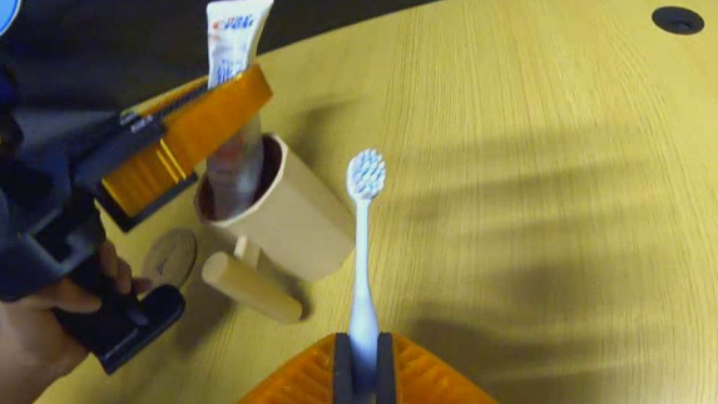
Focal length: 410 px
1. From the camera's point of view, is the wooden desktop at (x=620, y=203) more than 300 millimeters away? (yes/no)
No.
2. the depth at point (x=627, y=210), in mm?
213
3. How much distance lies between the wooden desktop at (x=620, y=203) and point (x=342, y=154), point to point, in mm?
240
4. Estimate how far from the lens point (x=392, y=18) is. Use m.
0.468
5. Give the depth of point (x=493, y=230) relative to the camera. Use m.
0.254
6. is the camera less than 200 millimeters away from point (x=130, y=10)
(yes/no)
No.
